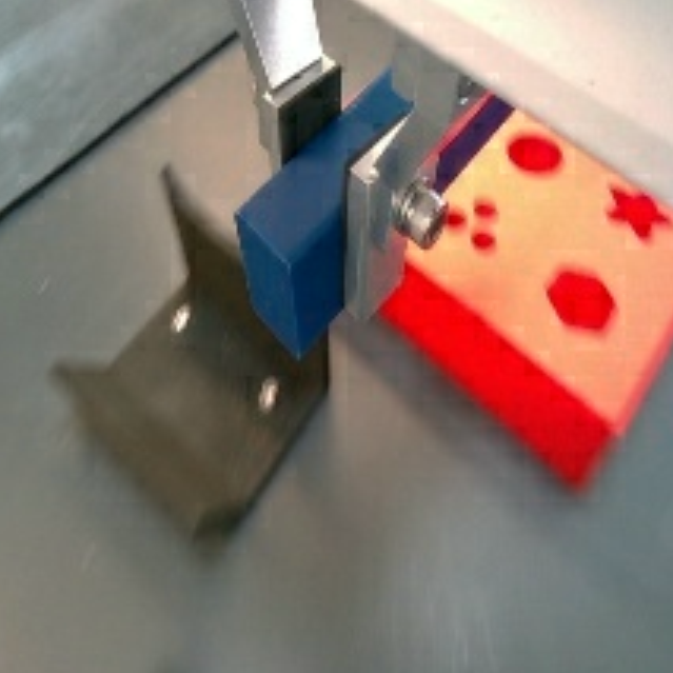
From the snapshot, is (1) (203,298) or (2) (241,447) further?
(1) (203,298)

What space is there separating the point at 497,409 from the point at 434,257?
0.075 m

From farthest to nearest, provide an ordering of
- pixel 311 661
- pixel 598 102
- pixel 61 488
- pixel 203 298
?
pixel 203 298
pixel 61 488
pixel 311 661
pixel 598 102

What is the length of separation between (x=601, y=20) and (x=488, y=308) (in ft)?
0.681

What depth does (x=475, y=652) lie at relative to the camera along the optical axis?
231mm

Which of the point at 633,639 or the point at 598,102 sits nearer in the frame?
the point at 598,102

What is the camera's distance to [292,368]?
300 millimetres

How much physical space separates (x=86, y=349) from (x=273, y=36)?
250mm

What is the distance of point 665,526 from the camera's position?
0.259 meters

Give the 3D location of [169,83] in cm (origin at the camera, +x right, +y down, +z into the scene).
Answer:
(-16.1, -18.3, 46.9)

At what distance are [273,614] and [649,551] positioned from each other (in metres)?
0.191

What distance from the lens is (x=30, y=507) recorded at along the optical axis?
26.8 cm

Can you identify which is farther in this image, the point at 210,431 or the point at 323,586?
the point at 210,431

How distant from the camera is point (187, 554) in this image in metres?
0.255

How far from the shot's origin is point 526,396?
0.266 metres

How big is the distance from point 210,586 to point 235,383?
0.090m

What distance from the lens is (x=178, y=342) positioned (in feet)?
1.027

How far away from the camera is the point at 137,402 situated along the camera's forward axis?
287 mm

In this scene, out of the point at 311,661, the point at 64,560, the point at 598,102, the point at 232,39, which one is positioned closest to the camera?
the point at 598,102

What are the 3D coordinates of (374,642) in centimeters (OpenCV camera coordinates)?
(1.8, 11.0, 23.4)

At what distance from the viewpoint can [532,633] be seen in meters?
0.235

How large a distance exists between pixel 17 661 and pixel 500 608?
0.238m

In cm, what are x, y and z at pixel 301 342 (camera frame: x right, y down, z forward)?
(-1.0, 0.1, 14.5)
